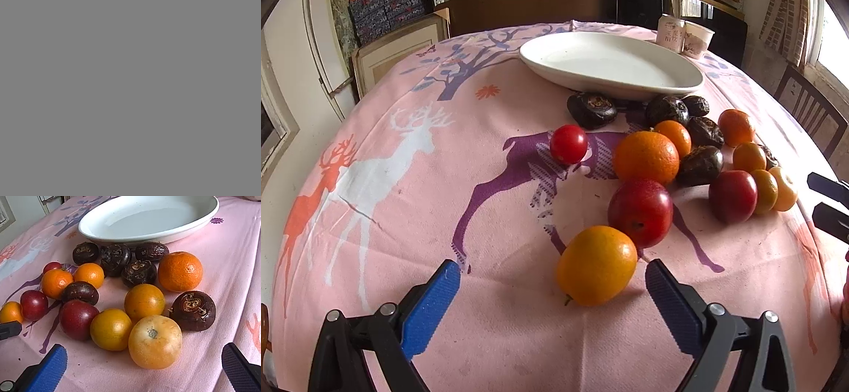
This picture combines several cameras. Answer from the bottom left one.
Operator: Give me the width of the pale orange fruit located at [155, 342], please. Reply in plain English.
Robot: The true width of the pale orange fruit located at [155, 342] is 4.0 cm.
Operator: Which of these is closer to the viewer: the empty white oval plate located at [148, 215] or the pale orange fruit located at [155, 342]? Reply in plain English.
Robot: Of the empty white oval plate located at [148, 215] and the pale orange fruit located at [155, 342], the camera is closer to the pale orange fruit.
